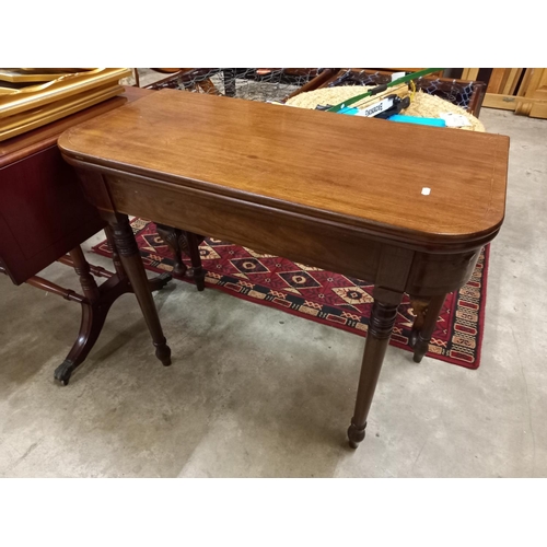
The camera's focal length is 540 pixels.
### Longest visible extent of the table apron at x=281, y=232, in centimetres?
78.7 centimetres

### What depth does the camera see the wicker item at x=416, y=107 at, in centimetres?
193.1 centimetres

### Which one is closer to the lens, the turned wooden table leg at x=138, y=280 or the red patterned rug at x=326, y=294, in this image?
the turned wooden table leg

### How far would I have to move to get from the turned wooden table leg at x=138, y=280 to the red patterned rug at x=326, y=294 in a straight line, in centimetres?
72.2 centimetres

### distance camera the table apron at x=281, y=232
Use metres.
1.060 metres

